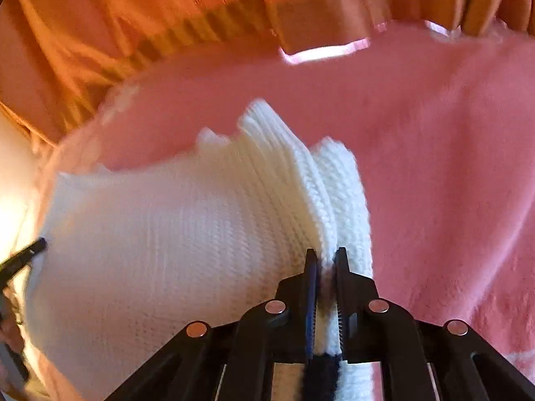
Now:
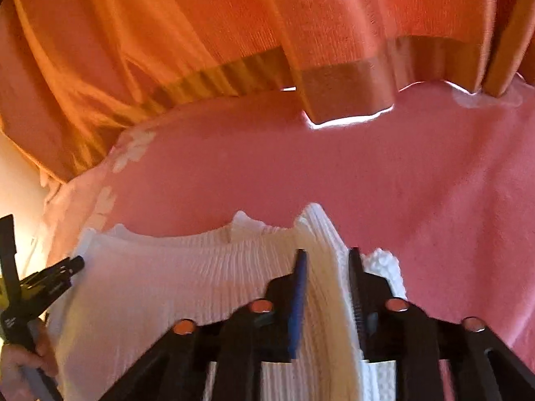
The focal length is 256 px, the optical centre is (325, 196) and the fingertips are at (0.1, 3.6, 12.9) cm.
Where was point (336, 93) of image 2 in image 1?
[309, 23]
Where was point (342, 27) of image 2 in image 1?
out of view
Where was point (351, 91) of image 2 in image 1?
[323, 21]
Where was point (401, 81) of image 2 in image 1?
[377, 17]
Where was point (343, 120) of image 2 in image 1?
[317, 52]
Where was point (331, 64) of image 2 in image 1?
out of view
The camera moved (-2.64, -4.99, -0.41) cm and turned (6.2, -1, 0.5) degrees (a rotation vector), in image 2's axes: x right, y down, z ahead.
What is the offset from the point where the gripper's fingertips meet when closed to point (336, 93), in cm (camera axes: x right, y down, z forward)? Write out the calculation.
Match in image 1: (309, 23)
Lens distortion: too large to triangulate
Depth: about 24.9 cm
Right of the camera: about 1.2 cm
Down from the camera: about -10.6 cm
From the fingertips = (right, down, depth) - fingertips = (1.2, -10.6, 24.9) - (0.1, 3.6, 12.9) = (1.1, -14.2, 12.0) cm
Between the fingers? no
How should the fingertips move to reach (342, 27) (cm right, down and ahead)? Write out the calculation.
Match in image 1: out of view, so can't triangulate
Depth: about 18.9 cm
Right of the camera: about 1.5 cm
Down from the camera: about -14.8 cm
From the fingertips = (right, down, depth) - fingertips = (1.5, -14.8, 18.9) - (0.1, 3.6, 12.9) = (1.4, -18.4, 6.0) cm
Between the fingers? no
